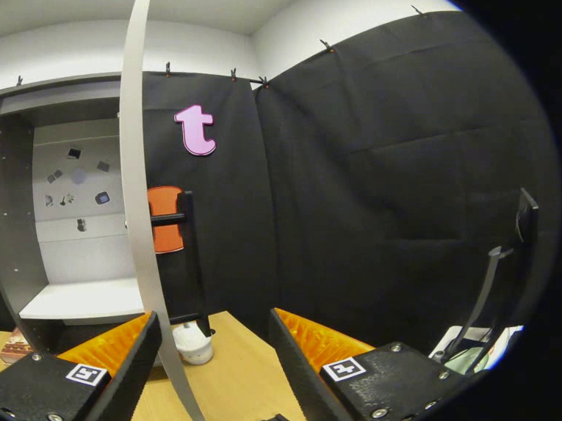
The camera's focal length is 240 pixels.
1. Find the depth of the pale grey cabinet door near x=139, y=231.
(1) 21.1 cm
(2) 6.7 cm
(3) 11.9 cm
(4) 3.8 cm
(3) 11.9 cm
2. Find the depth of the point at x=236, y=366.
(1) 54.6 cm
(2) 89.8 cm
(1) 54.6 cm
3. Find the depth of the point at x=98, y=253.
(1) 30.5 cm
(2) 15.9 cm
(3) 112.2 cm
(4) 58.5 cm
(4) 58.5 cm
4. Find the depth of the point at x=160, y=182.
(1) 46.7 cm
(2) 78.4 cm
(2) 78.4 cm
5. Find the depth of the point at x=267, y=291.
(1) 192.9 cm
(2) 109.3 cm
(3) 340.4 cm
(2) 109.3 cm
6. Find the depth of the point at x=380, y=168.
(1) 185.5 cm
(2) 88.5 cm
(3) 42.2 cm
(2) 88.5 cm
